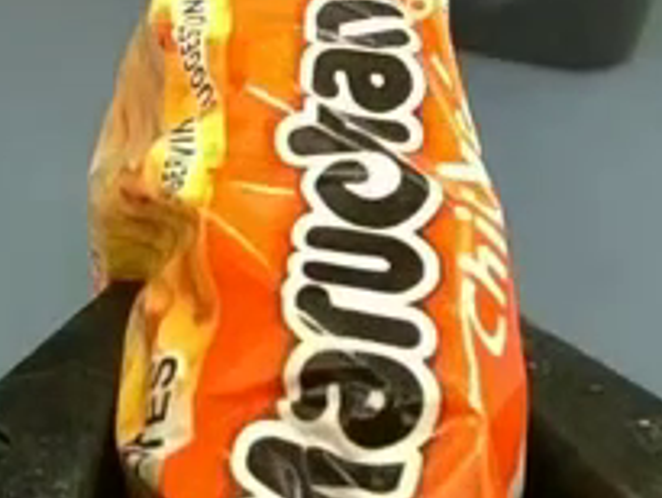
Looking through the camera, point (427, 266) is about 0.074 m away.
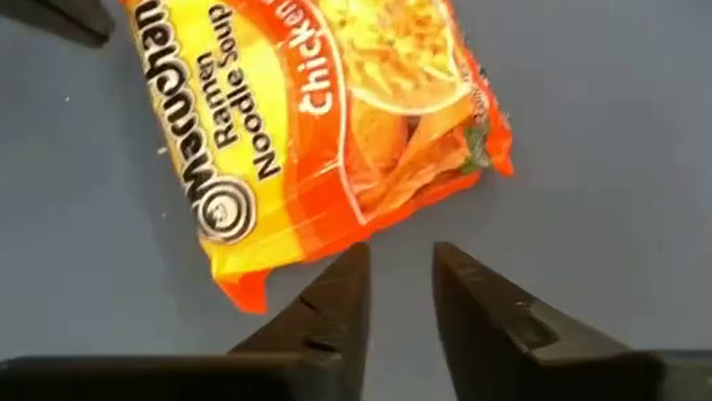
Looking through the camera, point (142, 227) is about 0.190 m away.
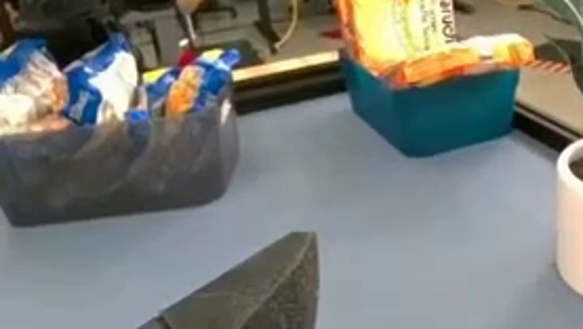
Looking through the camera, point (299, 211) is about 0.535 m away.
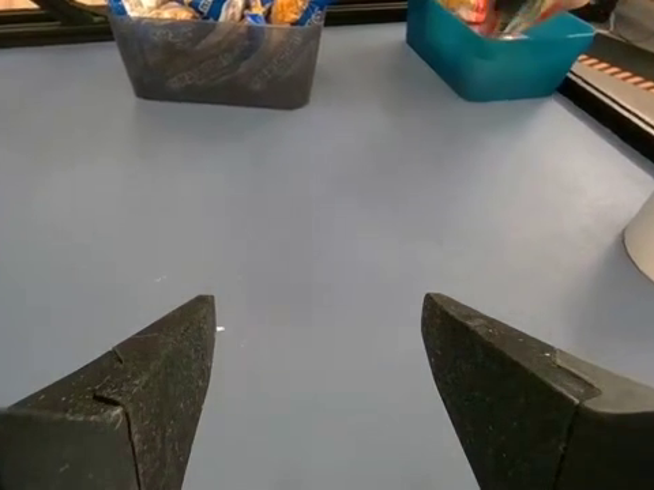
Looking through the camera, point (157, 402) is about 0.065 m away.
